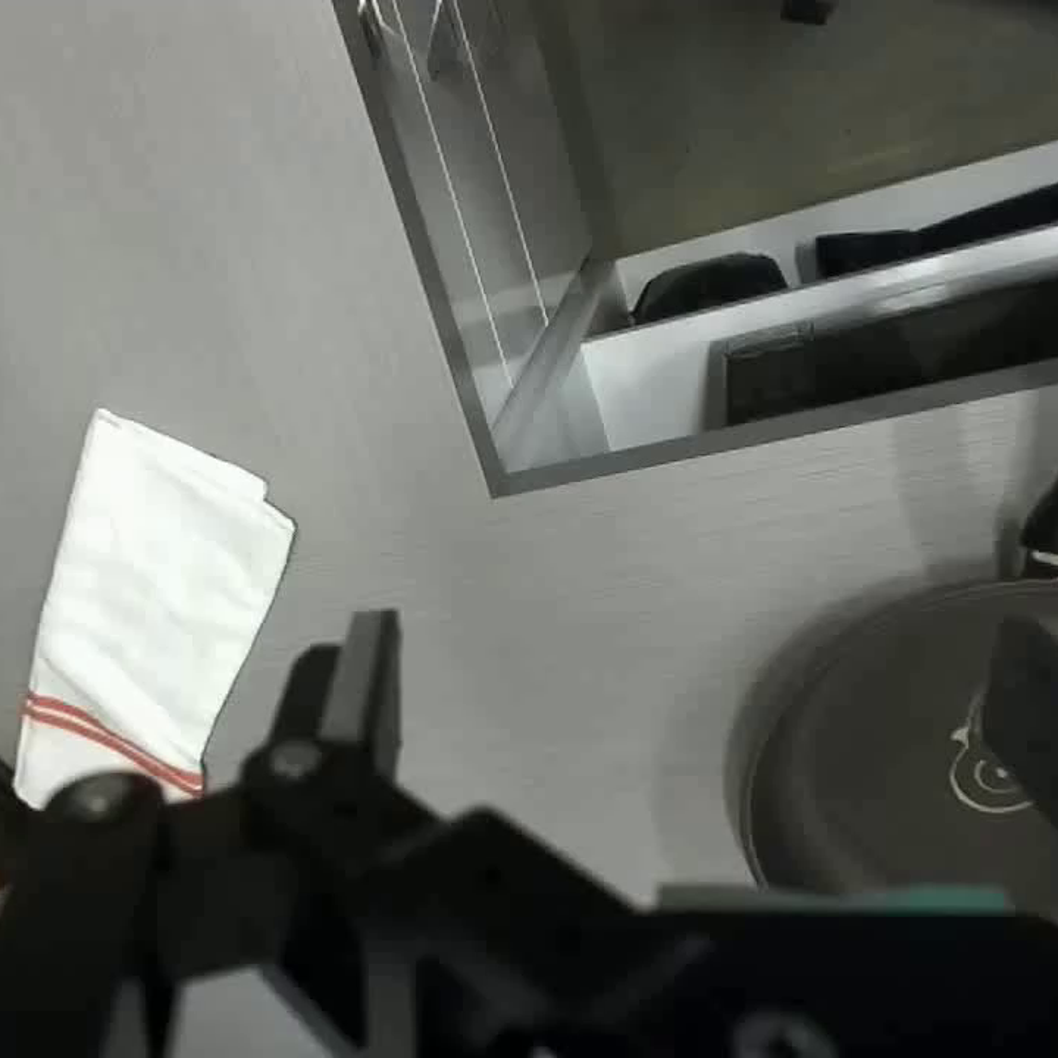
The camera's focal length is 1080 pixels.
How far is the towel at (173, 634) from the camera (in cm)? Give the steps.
True size ≈ 16.0 cm
Edge pixels: (45, 601), (247, 654)
Size in pixels = √((247 - 45)² + (654 - 601)²) = 209 px
Distance from the camera = focal length × true size / size in pixels = 1080 × 16.0 / 209 = 82.7 cm
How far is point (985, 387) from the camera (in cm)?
59.4
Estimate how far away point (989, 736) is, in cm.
16.2
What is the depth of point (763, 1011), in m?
0.074
